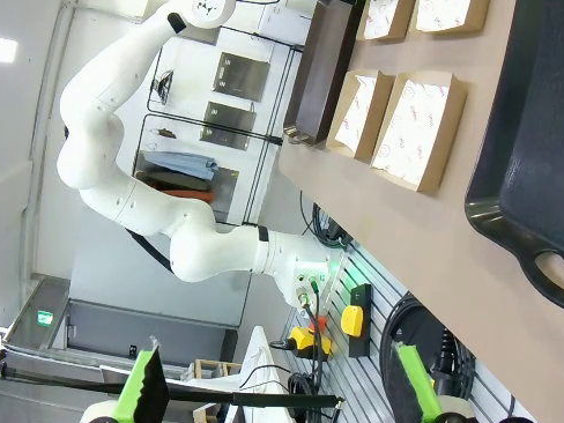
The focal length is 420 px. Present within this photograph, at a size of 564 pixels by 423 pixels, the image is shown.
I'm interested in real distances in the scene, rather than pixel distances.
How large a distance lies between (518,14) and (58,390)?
3650mm

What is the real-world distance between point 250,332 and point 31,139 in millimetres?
2980

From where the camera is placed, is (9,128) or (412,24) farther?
(9,128)

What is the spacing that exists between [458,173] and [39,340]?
4.240 m

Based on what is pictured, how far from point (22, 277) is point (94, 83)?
166.71 inches

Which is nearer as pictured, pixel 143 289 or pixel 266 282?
pixel 266 282

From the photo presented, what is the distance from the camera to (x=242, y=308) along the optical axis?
4566 mm

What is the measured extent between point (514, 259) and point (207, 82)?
13.626ft

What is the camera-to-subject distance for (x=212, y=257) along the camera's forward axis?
936mm

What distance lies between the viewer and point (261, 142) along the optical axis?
14.428ft

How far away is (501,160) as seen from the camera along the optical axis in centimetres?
35.6

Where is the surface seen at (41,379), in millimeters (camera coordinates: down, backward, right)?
(256, -540, -375)

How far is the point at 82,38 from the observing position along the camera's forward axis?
3.722m

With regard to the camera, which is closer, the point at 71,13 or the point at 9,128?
the point at 9,128

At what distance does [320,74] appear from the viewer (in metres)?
0.939

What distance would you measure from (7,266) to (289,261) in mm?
3690

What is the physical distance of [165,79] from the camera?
404.0cm

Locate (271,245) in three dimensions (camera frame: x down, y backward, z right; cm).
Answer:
(8.1, -100.2, -2.6)

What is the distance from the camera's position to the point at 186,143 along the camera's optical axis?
428.1cm

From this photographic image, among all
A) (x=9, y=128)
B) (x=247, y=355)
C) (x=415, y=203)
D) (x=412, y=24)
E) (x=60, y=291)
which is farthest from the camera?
(x=60, y=291)

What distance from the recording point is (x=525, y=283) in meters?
0.311

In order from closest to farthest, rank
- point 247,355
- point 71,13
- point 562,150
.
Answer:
point 562,150 < point 247,355 < point 71,13

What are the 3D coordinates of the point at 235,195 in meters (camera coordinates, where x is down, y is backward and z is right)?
(-0.171, -4.515, -0.505)
